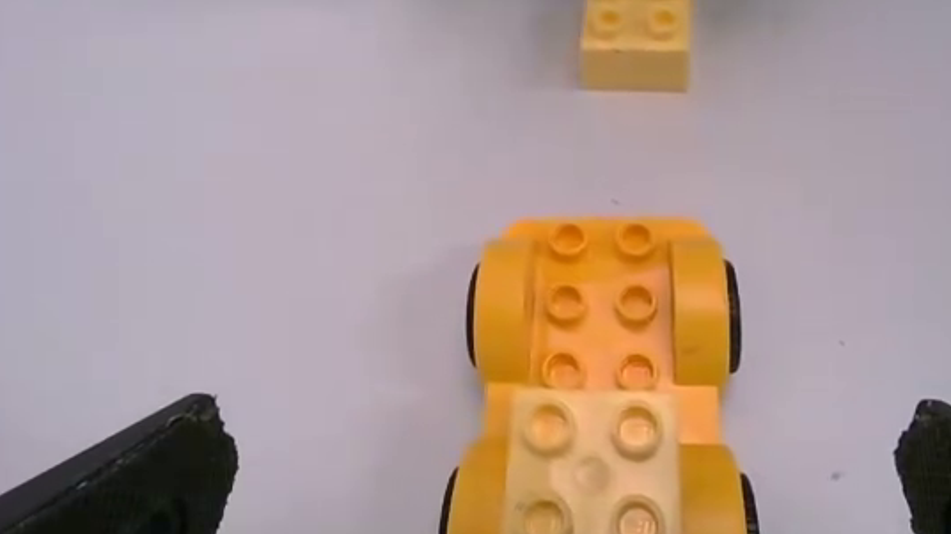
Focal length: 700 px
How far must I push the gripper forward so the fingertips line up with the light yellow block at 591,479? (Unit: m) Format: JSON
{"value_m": 0.018}
